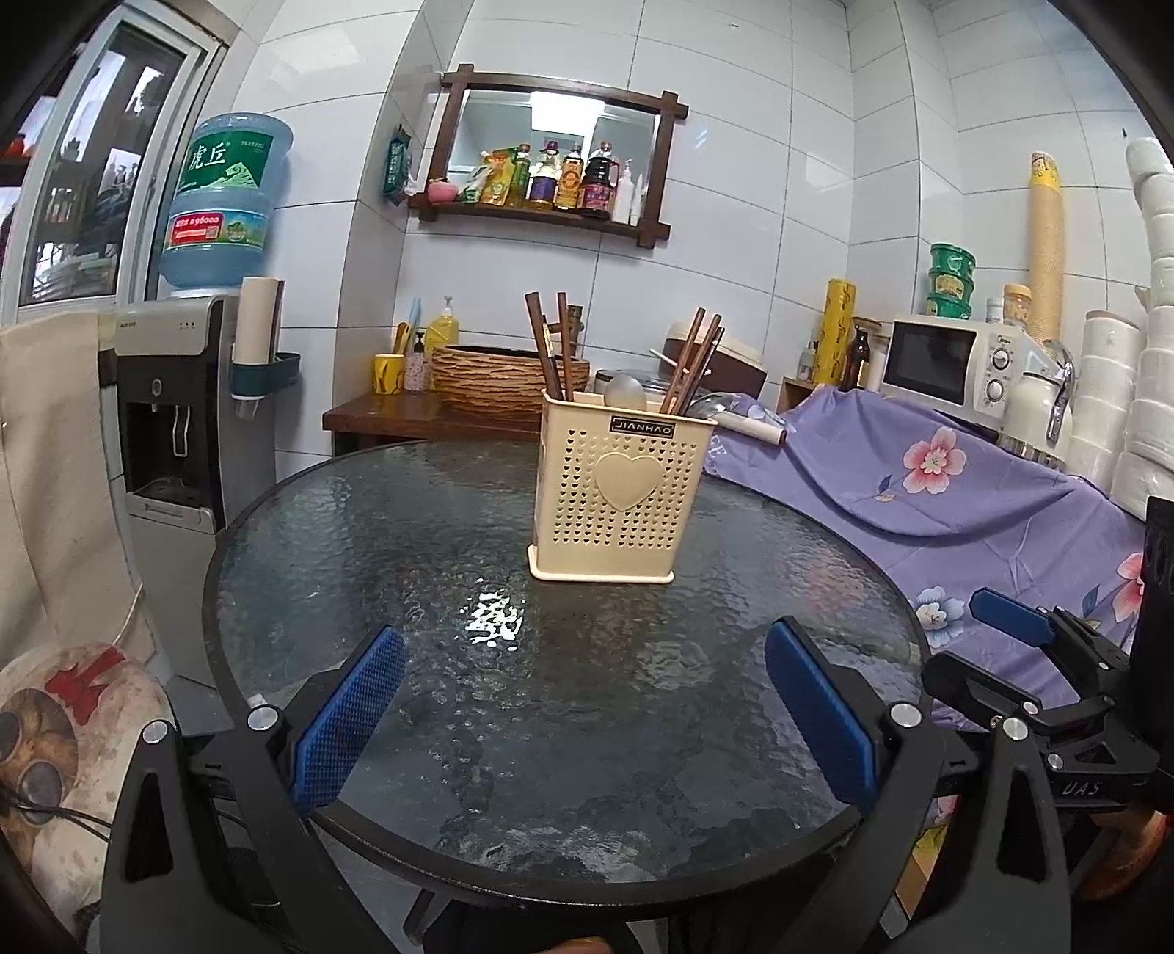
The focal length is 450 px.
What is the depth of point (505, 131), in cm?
103.1
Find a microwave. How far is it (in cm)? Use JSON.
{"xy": [955, 365], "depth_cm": 76.1}
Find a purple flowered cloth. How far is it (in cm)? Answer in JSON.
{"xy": [952, 514], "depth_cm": 63.9}
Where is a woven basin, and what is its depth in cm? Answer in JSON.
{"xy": [475, 379], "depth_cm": 90.1}
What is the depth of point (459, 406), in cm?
95.9
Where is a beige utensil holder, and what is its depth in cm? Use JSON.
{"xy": [617, 475], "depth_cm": 35.3}
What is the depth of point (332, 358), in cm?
85.5
